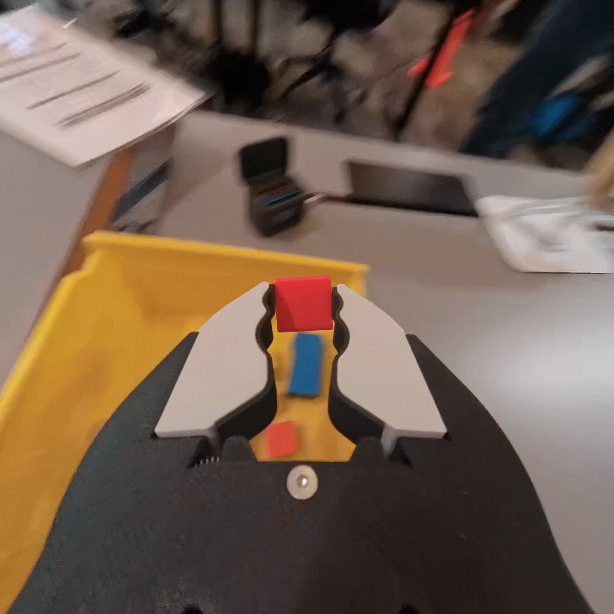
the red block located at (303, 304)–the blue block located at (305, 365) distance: 12 cm
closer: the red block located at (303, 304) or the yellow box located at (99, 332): The red block
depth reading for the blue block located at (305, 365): 25 cm
